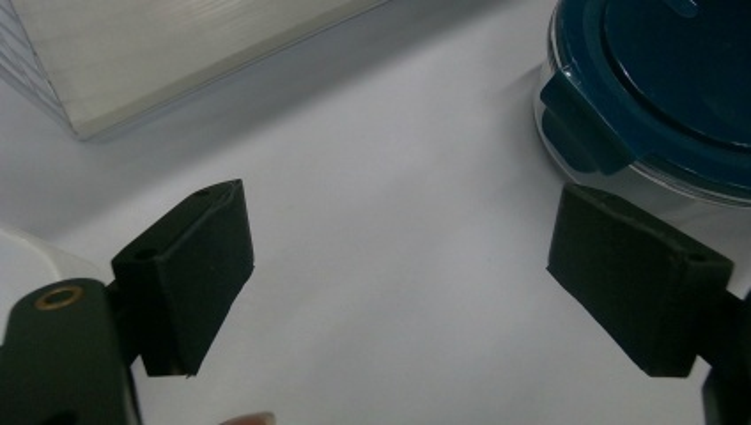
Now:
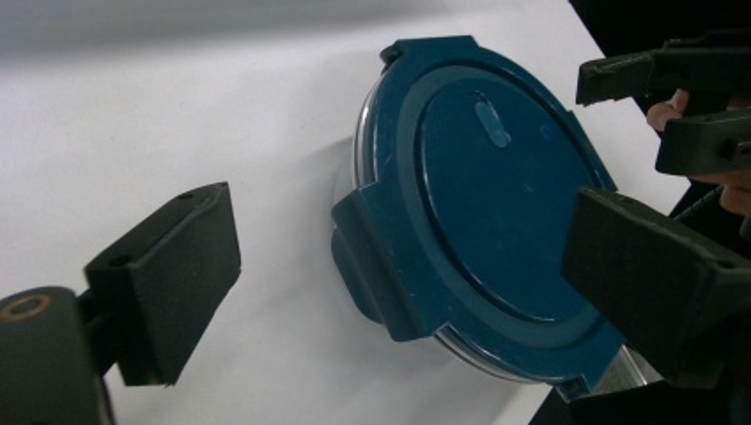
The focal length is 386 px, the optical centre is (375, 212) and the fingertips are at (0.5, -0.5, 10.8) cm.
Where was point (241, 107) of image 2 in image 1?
[441, 79]
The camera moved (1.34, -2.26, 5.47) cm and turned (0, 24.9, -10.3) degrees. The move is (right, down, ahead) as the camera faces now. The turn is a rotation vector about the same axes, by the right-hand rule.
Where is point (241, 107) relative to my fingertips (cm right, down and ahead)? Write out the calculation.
In image 1: (441, 79)
Lens distortion: small
Corrected for the turn = (441, 79) rotated by (0, -24.9, 10.3) degrees = (295, 77)
Shift in x = 295 - 241 = 54 px
Pixels from centre = 295 - 375 = -80 px
Depth = (focal length * move right - pixels from centre * move ahead) / shift = (386 * 1.34 - (-80) * 5.47) / 54 = (517.24 - (-437.6)) / 54 = 954.84 / 54 = 17.7 cm
Right of the camera = (x - centre x) * depth / focal length = (241 - 375) * 17.7 / 386 = -6.1 cm
Down from the camera = (y - centre y) * depth / focal length = (107 - 212) * 17.7 / 386 = -4.8 cm
From the fingertips = (right, down, depth) - fingertips = (-6.1, -4.8, 17.7) - (0.5, -0.5, 10.8) = (-6.6, -4.3, 6.9) cm
Is that point where the fingertips would close? no
